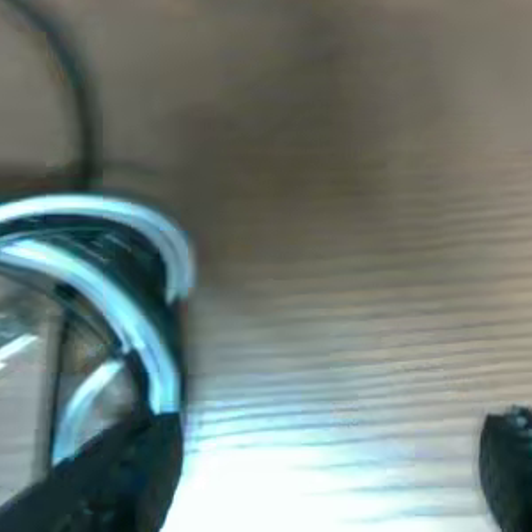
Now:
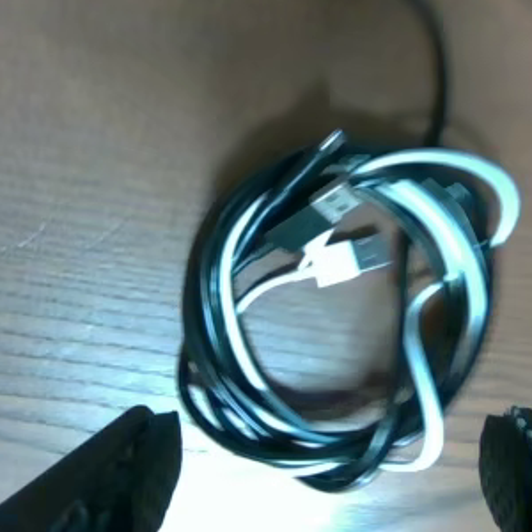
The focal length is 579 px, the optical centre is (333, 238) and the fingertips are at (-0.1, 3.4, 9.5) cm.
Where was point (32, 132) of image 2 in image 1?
out of view
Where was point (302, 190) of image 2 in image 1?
out of view
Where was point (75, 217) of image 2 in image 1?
out of view
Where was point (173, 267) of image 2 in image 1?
out of view
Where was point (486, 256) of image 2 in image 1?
[167, 314]
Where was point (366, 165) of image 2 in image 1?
out of view
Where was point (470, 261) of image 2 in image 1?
[143, 324]
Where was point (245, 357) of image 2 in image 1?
out of view
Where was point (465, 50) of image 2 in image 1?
[113, 59]
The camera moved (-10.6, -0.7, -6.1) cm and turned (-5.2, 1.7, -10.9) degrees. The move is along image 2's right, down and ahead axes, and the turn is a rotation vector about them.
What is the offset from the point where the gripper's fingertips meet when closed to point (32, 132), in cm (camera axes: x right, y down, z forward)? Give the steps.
Match in image 1: out of view, so can't triangulate
Depth ≈ 19.4 cm
Right of the camera = (x - centre x) * depth / focal length = (32 - 333) * 19.4 / 579 = -10.1 cm
Down from the camera = (y - centre y) * depth / focal length = (132 - 238) * 19.4 / 579 = -3.6 cm
Offset = (right, down, depth) - fingertips = (-10.1, -3.6, 19.4) - (-0.1, 3.4, 9.5) = (-10.0, -7.0, 9.9) cm
Is that point where the fingertips would close? no
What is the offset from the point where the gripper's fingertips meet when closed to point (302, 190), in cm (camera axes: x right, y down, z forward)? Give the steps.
Match in image 1: out of view, so can't triangulate
Depth ≈ 19.8 cm
Right of the camera = (x - centre x) * depth / focal length = (302 - 333) * 19.8 / 579 = -1.1 cm
Down from the camera = (y - centre y) * depth / focal length = (190 - 238) * 19.8 / 579 = -1.6 cm
Offset = (right, down, depth) - fingertips = (-1.1, -1.6, 19.8) - (-0.1, 3.4, 9.5) = (-1.0, -5.0, 10.3) cm
Is that point where the fingertips would close? no
